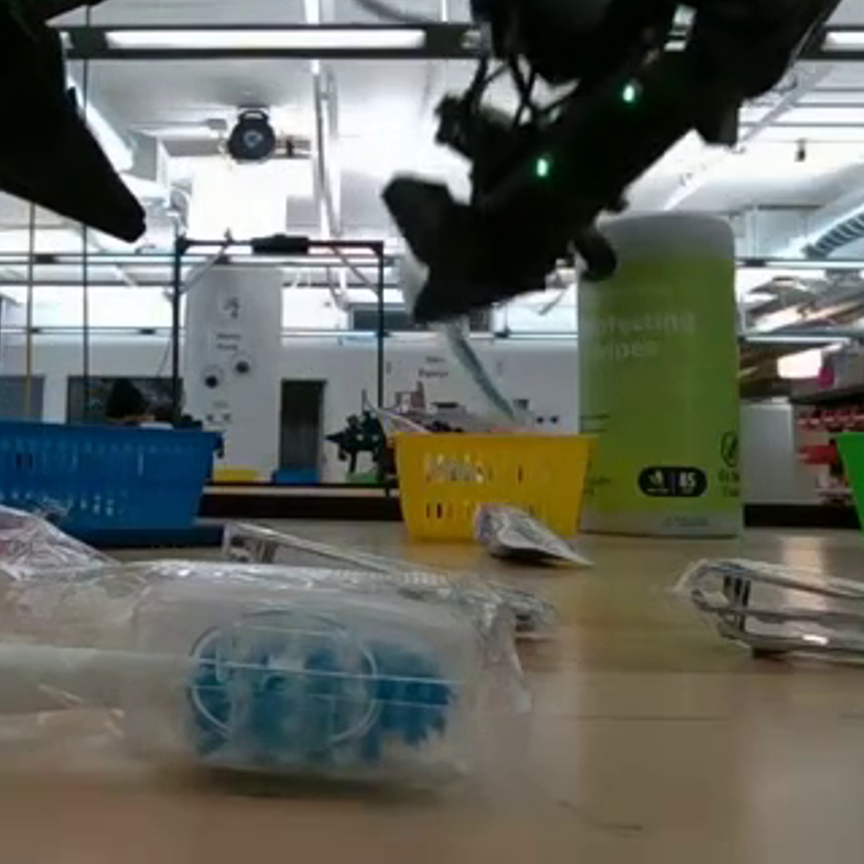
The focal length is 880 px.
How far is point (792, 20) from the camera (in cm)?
41.9
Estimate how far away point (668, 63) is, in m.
0.433
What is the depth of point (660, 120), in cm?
43.8
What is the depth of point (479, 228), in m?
0.470
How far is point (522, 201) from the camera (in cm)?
48.6
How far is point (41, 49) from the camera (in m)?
0.329
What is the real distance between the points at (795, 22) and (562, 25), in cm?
10.7
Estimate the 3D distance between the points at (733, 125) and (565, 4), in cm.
10.4
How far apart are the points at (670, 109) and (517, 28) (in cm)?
9.5
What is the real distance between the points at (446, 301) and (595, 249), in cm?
9.8
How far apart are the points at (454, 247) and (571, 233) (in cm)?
8.4
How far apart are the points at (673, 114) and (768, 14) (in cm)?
5.9
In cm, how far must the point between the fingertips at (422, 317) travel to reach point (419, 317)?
0.9
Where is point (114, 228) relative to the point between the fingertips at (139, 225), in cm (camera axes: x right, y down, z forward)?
-1.4, -0.2, 1.6
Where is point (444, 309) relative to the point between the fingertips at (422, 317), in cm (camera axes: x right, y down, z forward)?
1.0, -0.3, -3.2
